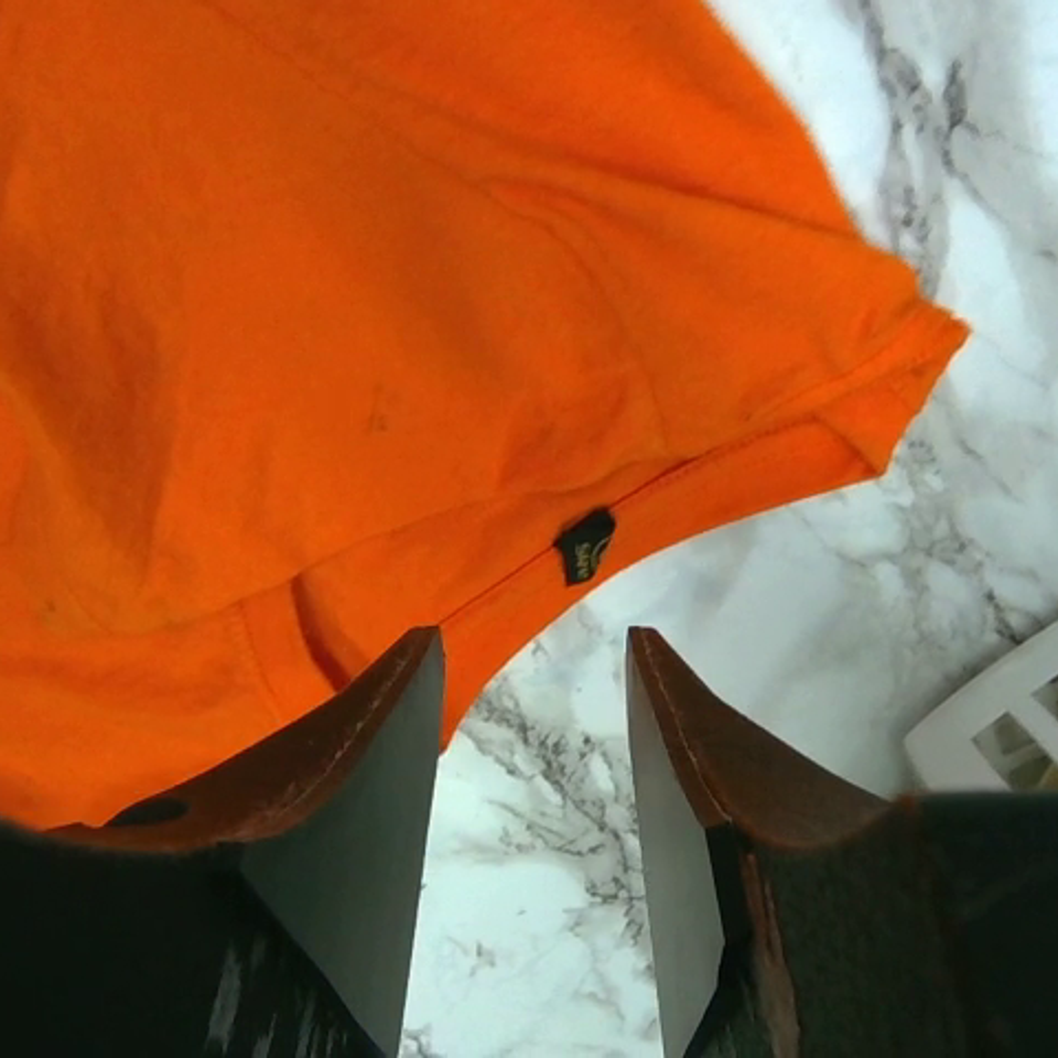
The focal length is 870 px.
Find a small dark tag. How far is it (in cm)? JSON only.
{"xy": [585, 543], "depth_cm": 22.7}
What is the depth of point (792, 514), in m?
0.245
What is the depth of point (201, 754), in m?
0.242
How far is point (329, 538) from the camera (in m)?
0.220
